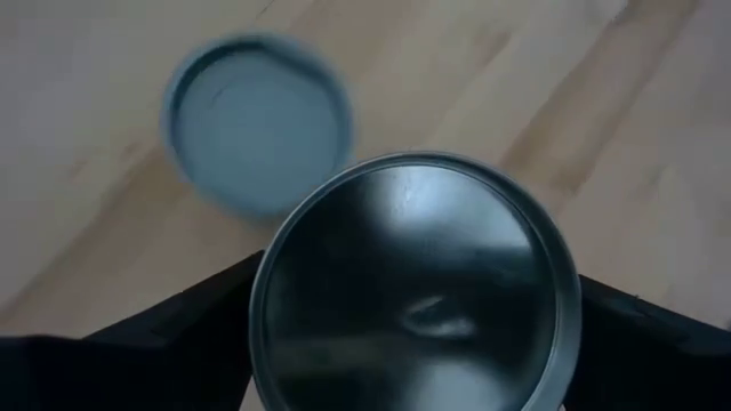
**Question:** Next, the distance between the surface at x=595, y=262 and the surface at x=423, y=103. Use cm.
**Answer:** 14.5

**Question:** checking depth order, the surface at x=656, y=220 or the surface at x=41, y=143 nearer the camera?
**Answer:** surface at x=41, y=143

**Question:** Say how much deeper the surface at x=616, y=274 sits than the surface at x=455, y=308. Use cm.
**Answer:** 15.5

**Question:** Which of these two is further from the camera: the surface at x=234, y=287, the surface at x=595, y=262?
**Answer:** surface at x=595, y=262

**Question:** Give me the range from the camera to the surface at x=423, y=103. Use cm.
**Answer:** 20.5

**Question:** The surface at x=41, y=143 is how far from the surface at x=455, y=308 (cm)?
**Answer:** 18.8

